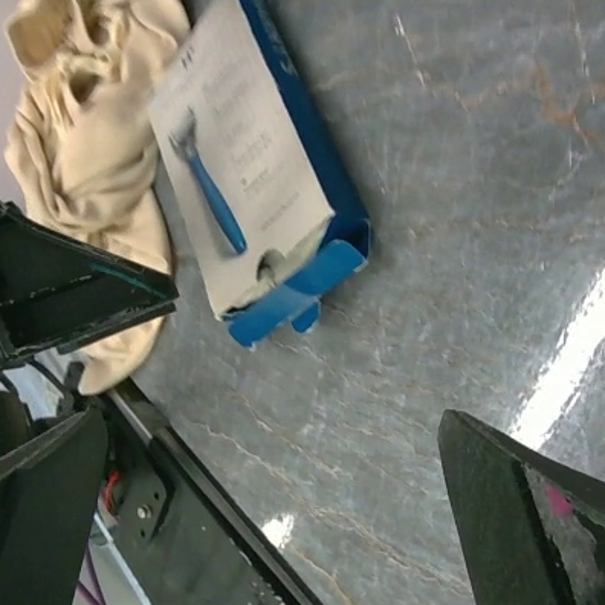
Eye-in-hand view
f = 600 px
the box at column 274, row 214 camera distance: 35.0 cm
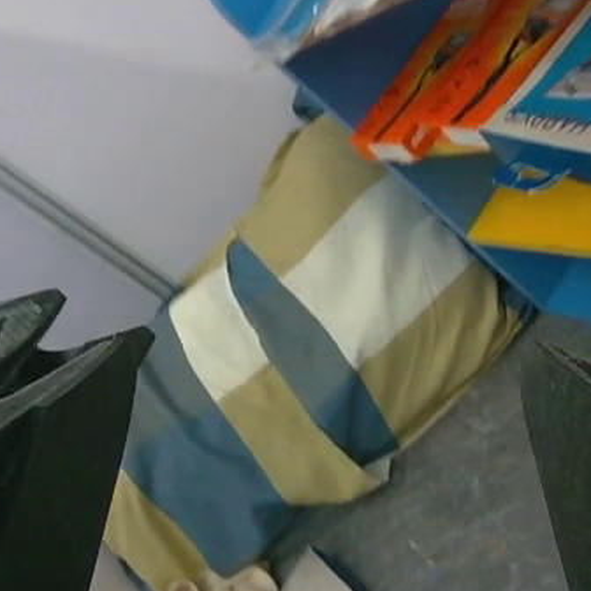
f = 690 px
the orange box at column 386, row 134 camera distance: 55.9 cm
